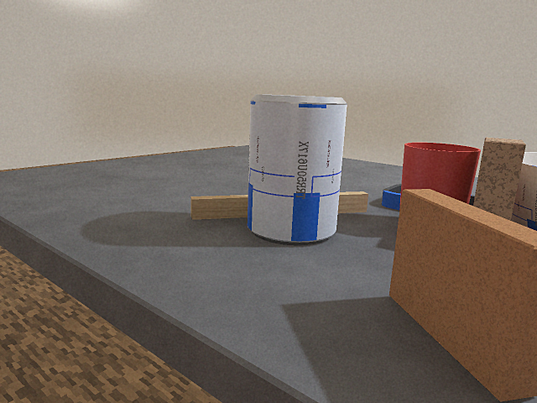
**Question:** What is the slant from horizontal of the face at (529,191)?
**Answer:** about 81 degrees

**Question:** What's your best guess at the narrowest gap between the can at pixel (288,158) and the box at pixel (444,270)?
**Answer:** about 8.4 centimeters

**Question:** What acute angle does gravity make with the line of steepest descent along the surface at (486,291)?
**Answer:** about 0 degrees

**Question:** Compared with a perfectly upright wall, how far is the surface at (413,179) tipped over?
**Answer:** about 3 degrees

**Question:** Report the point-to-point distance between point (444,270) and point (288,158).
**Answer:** about 13.7 centimeters

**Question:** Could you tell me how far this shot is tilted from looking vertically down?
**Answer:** about 75 degrees

